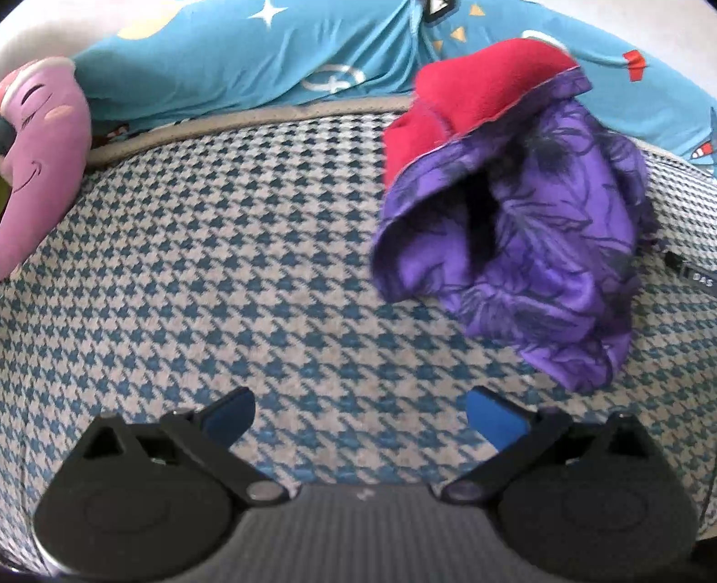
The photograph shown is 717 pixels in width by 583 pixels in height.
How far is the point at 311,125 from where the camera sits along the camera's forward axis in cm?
34.1

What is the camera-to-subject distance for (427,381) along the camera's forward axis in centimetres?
20.4

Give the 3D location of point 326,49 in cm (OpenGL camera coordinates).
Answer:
(-3.6, 26.5, -30.3)

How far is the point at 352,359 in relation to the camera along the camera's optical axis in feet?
0.70

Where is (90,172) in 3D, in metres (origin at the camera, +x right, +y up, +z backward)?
(-0.358, 0.165, -0.329)

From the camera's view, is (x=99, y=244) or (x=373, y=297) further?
(x=99, y=244)

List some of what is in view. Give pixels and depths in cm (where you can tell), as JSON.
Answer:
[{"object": "crumpled purple garment", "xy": [530, 251]}, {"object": "houndstooth mat", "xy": [220, 280], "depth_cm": 24.4}]

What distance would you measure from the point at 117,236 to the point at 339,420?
0.27m

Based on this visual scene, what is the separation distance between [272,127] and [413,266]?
25.1 cm

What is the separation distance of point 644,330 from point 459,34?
342 mm

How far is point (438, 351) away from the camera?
214 mm

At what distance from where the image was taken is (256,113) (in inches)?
13.74

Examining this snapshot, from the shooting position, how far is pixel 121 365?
20.8 centimetres

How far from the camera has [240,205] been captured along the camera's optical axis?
28.2cm

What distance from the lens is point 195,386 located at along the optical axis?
20.2 cm

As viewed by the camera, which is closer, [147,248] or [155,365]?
[155,365]

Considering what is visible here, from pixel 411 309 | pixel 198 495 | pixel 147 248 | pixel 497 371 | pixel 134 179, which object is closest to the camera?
pixel 198 495

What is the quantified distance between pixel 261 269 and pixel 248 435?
0.395 feet
